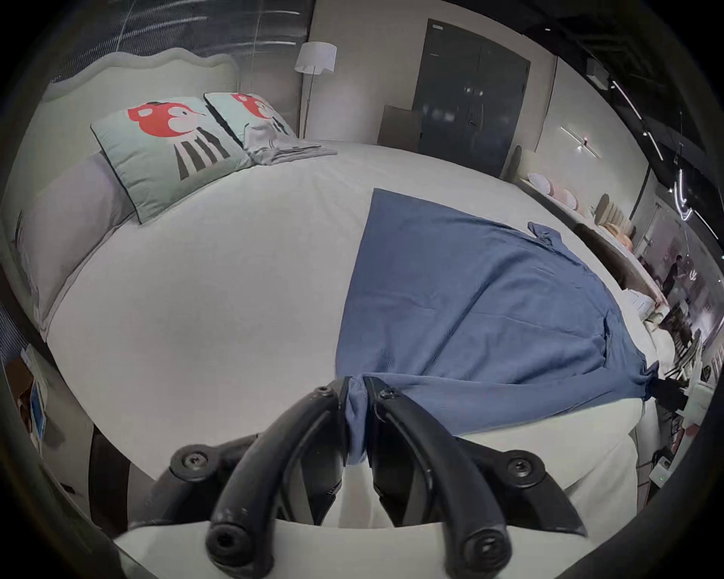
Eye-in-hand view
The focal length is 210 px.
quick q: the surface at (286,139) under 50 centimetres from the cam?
no

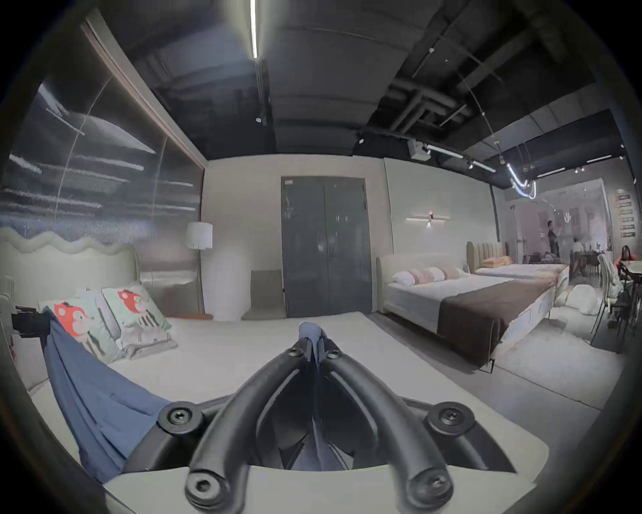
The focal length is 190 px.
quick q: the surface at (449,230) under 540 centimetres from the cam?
yes

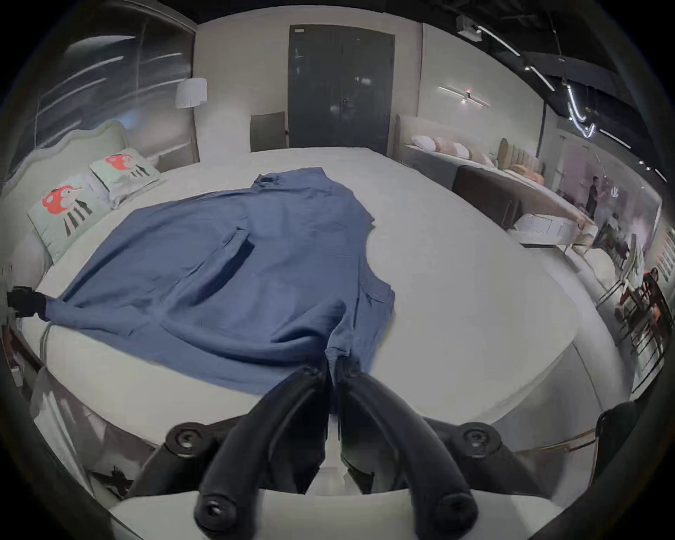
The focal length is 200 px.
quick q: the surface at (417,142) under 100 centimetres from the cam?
no

